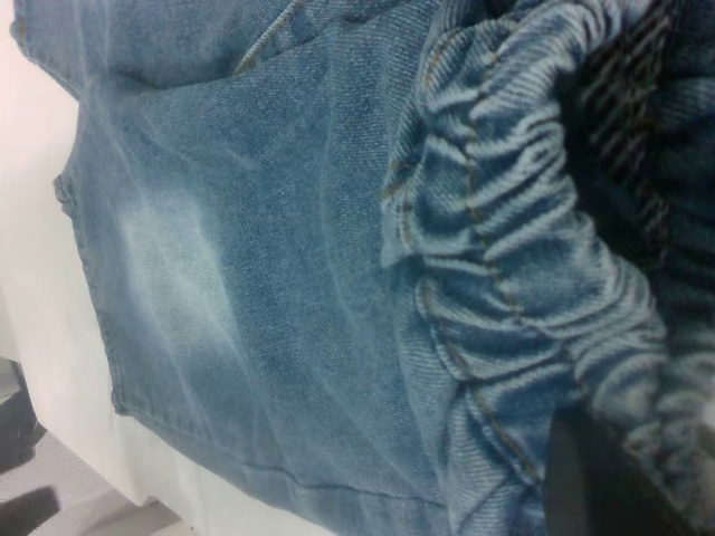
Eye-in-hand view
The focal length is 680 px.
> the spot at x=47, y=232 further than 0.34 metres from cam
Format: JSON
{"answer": true}
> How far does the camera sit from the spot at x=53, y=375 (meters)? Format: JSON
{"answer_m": 0.673}
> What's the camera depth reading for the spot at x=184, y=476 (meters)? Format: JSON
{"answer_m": 0.423}
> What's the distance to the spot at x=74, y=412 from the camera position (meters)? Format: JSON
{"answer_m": 0.638}
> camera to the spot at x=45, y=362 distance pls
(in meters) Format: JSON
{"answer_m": 0.689}
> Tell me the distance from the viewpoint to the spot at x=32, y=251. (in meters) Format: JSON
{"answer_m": 0.610}
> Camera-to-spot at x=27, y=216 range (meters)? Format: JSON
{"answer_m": 0.597}
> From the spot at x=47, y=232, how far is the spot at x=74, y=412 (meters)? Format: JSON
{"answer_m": 0.184}
